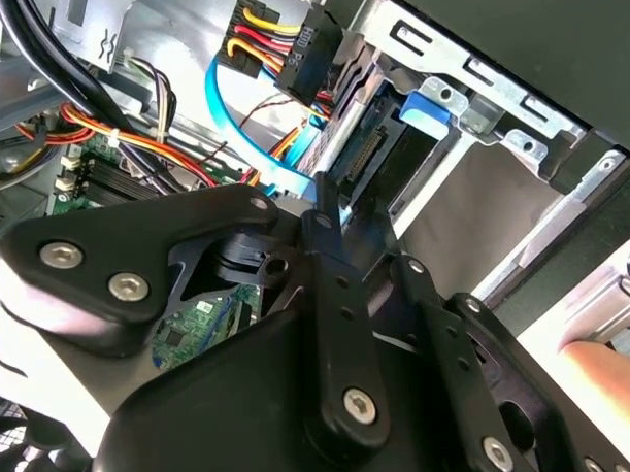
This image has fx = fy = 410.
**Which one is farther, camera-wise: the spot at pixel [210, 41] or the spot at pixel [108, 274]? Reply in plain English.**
Out of the spot at pixel [210, 41] and the spot at pixel [108, 274], the one further from the camera is the spot at pixel [210, 41].

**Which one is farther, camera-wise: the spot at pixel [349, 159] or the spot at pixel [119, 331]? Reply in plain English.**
Out of the spot at pixel [349, 159] and the spot at pixel [119, 331], the one further from the camera is the spot at pixel [349, 159].

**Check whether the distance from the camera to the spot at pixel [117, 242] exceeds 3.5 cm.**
Yes.

